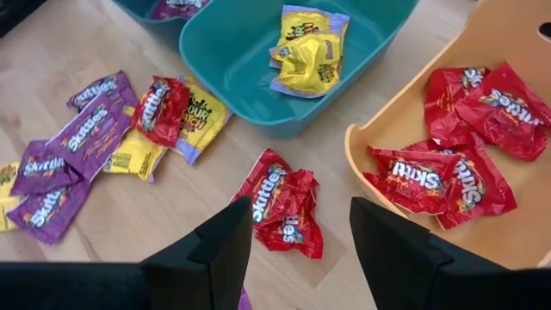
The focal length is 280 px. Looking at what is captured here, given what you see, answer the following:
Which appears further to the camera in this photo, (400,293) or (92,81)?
(92,81)

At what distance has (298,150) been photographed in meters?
0.29

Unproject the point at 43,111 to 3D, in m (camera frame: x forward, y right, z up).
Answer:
(0.363, -0.305, 0.060)

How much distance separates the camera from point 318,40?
296 mm

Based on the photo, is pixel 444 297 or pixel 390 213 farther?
pixel 390 213

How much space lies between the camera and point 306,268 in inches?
10.15

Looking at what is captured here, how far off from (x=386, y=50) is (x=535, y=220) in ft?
0.64

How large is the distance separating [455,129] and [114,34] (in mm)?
435

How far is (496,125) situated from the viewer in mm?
247

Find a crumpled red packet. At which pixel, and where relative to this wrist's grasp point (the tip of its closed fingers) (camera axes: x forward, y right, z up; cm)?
(284, 202), offset (14.5, -0.2, -2.3)

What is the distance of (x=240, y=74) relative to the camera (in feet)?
1.06

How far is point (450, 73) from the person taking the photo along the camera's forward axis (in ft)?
0.87

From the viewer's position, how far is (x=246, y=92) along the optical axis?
0.32 m

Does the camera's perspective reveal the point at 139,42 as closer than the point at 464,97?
No

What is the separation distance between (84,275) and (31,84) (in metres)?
0.48

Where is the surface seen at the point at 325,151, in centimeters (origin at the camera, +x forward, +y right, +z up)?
(28.7, 5.2, 0.6)

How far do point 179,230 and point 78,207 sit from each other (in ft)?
0.41

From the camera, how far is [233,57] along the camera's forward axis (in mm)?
320
